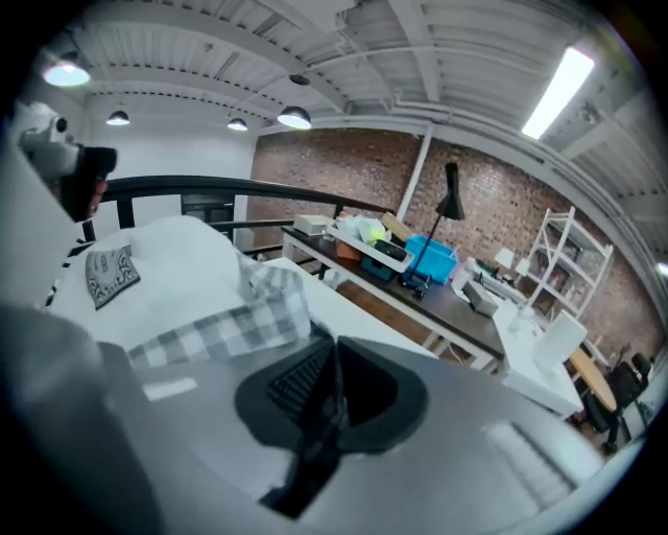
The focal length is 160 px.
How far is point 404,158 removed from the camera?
229.2 centimetres

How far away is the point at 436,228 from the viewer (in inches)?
87.43

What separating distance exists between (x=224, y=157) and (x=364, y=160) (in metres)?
4.79

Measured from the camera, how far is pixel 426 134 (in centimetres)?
186.9

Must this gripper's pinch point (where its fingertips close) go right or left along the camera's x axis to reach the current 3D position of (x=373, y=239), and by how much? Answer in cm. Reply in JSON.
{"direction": "right", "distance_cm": 16.2}

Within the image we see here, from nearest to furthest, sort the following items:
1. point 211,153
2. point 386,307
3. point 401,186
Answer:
1. point 386,307
2. point 401,186
3. point 211,153

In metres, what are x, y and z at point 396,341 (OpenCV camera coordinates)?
(0.139, 0.188, 0.330)

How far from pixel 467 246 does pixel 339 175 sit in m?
2.72

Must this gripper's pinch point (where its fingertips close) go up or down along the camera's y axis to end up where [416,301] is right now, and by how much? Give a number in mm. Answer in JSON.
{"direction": "down", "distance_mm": 99}

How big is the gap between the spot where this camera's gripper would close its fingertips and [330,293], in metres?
0.33

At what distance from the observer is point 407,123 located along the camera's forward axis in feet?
6.66

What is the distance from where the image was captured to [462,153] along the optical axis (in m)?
1.73

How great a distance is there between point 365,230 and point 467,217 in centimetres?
229.7

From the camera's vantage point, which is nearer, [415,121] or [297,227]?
[297,227]

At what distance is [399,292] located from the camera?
569 mm

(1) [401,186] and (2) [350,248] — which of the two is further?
(1) [401,186]

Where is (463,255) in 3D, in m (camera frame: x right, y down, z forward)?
(1.961, -0.075, 2.032)

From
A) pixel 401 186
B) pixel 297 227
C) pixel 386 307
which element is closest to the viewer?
pixel 297 227

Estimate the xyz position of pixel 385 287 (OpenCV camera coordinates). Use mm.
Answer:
(189, 105, 582)

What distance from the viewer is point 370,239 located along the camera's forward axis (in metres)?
0.65

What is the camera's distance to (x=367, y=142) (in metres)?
2.59

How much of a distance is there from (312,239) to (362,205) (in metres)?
1.07

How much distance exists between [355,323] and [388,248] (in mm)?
368

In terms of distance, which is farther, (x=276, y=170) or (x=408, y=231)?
(x=276, y=170)

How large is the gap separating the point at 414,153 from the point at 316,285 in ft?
9.45

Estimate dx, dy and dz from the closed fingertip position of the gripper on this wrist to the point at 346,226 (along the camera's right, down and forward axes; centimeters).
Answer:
(5.0, -20.1, 56.4)

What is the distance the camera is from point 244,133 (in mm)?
4117
